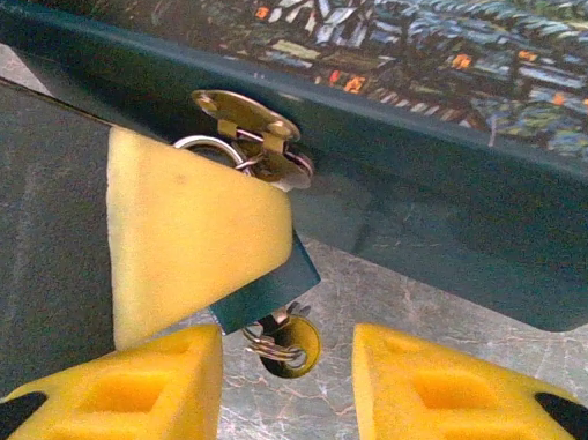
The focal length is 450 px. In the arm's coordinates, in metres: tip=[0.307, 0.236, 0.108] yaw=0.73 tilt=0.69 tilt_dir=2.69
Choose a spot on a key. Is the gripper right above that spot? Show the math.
Key: at (292, 347)
Going straight down, the gripper lands at: (316, 327)
Offset right in the picture ~ -0.006 m
Offset up in the picture ~ -0.005 m
Picture right, in the arm's axes = (cos(yaw), sin(yaw)) = (cos(0.73), sin(0.73)) = (0.745, 0.667)
Picture up, in the arm's axes = (-sin(yaw), cos(yaw)) = (-0.667, 0.745)
Move = offset right * picture right + offset up * picture up = -0.006 * (0.745, 0.667) + (-0.005) * (-0.667, 0.745) = (-0.001, -0.008) m
New position = tip + move = (0.307, 0.236) + (-0.001, -0.008) = (0.306, 0.228) m
Length of the move = sqrt((-0.001)**2 + (-0.008)**2) = 0.008 m
Lined up (within 0.02 m)? 0.008 < 0.02, so yes
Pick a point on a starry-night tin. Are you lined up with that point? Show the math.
Starry-night tin: at (432, 52)
Going straight down, the gripper lands at: (316, 327)
Offset right in the picture ~ 0.032 m
Offset up in the picture ~ 0.055 m
Picture right, in the arm's axes = (cos(yaw), sin(yaw)) = (cos(0.73), sin(0.73)) = (0.745, 0.667)
Picture up, in the arm's axes = (-sin(yaw), cos(yaw)) = (-0.667, 0.745)
Move = offset right * picture right + offset up * picture up = 0.032 * (0.745, 0.667) + 0.055 * (-0.667, 0.745) = (-0.013, 0.062) m
New position = tip + move = (0.307, 0.236) + (-0.013, 0.062) = (0.294, 0.298) m
Length of the move = sqrt((-0.013)**2 + 0.062**2) = 0.063 m
Lined up (within 0.02 m)? 0.063 >= 0.02, so no
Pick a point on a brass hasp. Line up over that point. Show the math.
Brass hasp: at (245, 124)
Going straight down, the gripper lands at: (316, 327)
Offset right in the picture ~ -0.009 m
Offset up in the picture ~ 0.047 m
Picture right, in the arm's axes = (cos(yaw), sin(yaw)) = (cos(0.73), sin(0.73)) = (0.745, 0.667)
Picture up, in the arm's axes = (-sin(yaw), cos(yaw)) = (-0.667, 0.745)
Move = offset right * picture right + offset up * picture up = -0.009 * (0.745, 0.667) + 0.047 * (-0.667, 0.745) = (-0.038, 0.029) m
New position = tip + move = (0.307, 0.236) + (-0.038, 0.029) = (0.269, 0.265) m
Length of the move = sqrt((-0.038)**2 + 0.029**2) = 0.048 m
Lined up already (within 0.02 m)? 0.048 >= 0.02, so no
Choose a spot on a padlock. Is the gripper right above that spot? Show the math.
Padlock: at (273, 289)
Going straight down, the gripper lands at: (316, 327)
Offset right in the picture ~ -0.007 m
Offset up in the picture ~ 0.010 m
Picture right, in the arm's axes = (cos(yaw), sin(yaw)) = (cos(0.73), sin(0.73)) = (0.745, 0.667)
Picture up, in the arm's axes = (-sin(yaw), cos(yaw)) = (-0.667, 0.745)
Move = offset right * picture right + offset up * picture up = -0.007 * (0.745, 0.667) + 0.010 * (-0.667, 0.745) = (-0.012, 0.003) m
New position = tip + move = (0.307, 0.236) + (-0.012, 0.003) = (0.295, 0.239) m
Length of the move = sqrt((-0.012)**2 + 0.003**2) = 0.012 m
Lined up (within 0.02 m)? 0.012 < 0.02, so yes
